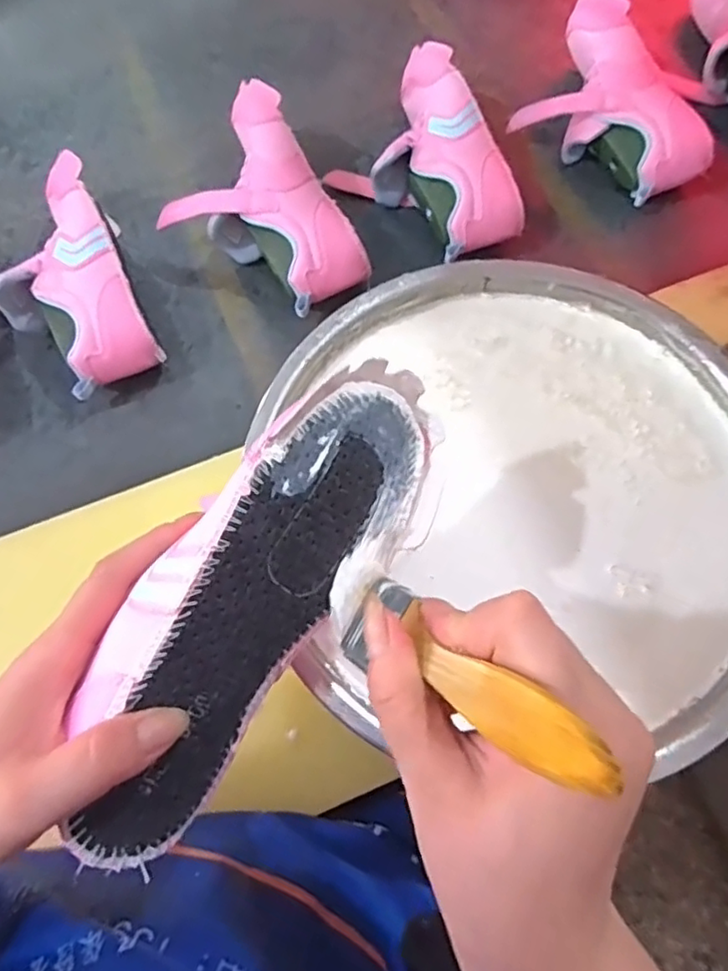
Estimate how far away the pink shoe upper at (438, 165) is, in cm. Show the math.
Opposite edges: (427, 41), (449, 261)
Real size ≈ 22.0 cm
Size in pixels = sqrt((449 - 427)^2 + (261 - 41)^2) = 221 px
Focal length ≈ 640 px
Distance = focal length * real size / size in pixels = 640 * 22.0 / 221 = 63.7 cm
